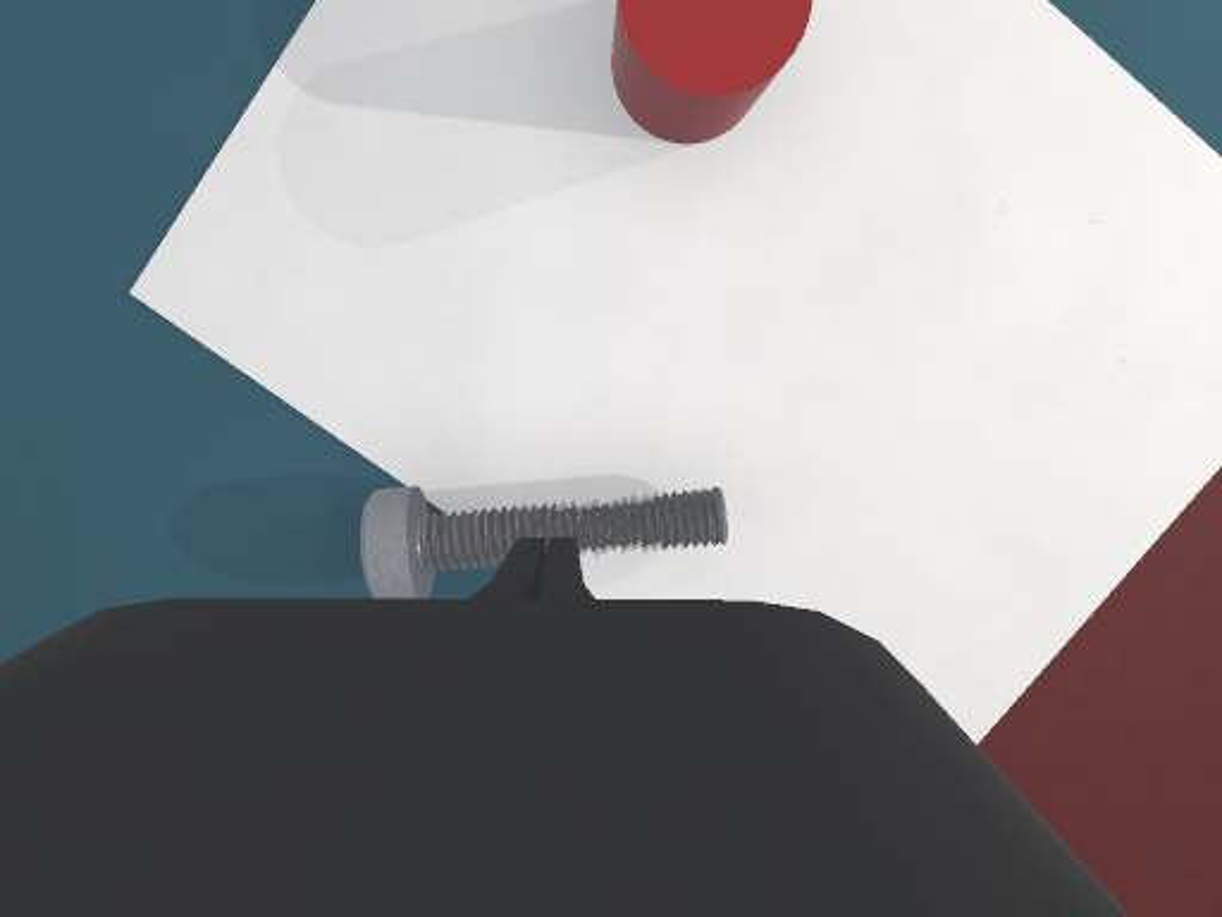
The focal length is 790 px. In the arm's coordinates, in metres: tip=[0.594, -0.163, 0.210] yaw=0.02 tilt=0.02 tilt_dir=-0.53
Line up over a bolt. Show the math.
Bolt: at (490, 536)
Going straight down, the gripper lands at: (564, 466)
Error right in the image ≈ -0.022 m
Error up in the image ≈ -0.018 m
Image right, in the arm's axes = (cos(yaw), sin(yaw)) = (cos(0.02), sin(0.02)) = (1.000, 0.020)
Image up, in the arm's axes = (-sin(yaw), cos(yaw)) = (-0.020, 1.000)
Move = error right × image right + error up × image up = -0.022 × (1.000, 0.020) + (-0.018) × (-0.020, 1.000) = (-0.022, -0.018) m
Target = tip + move = (0.594, -0.163) + (-0.022, -0.018) = (0.572, -0.181) m
Distance to move = √((-0.022)² + (-0.018)²) = 0.028 m
Lined up already (within 0.02 m)? 0.028 ≥ 0.02, so no
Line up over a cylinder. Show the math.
Cylinder: at (700, 60)
Going straight down, the gripper lands at: (564, 466)
Error right in the image ≈ 0.036 m
Error up in the image ≈ 0.114 m
Image right, in the arm's axes = (cos(yaw), sin(yaw)) = (cos(0.02), sin(0.02)) = (1.000, 0.020)
Image up, in the arm's axes = (-sin(yaw), cos(yaw)) = (-0.020, 1.000)
Move = error right × image right + error up × image up = 0.036 × (1.000, 0.020) + 0.114 × (-0.020, 1.000) = (0.034, 0.115) m
Target = tip + move = (0.594, -0.163) + (0.034, 0.115) = (0.628, -0.048) m
Distance to move = √(0.034² + 0.115²) = 0.120 m
Lined up already (within 0.02 m)? 0.120 ≥ 0.02, so no
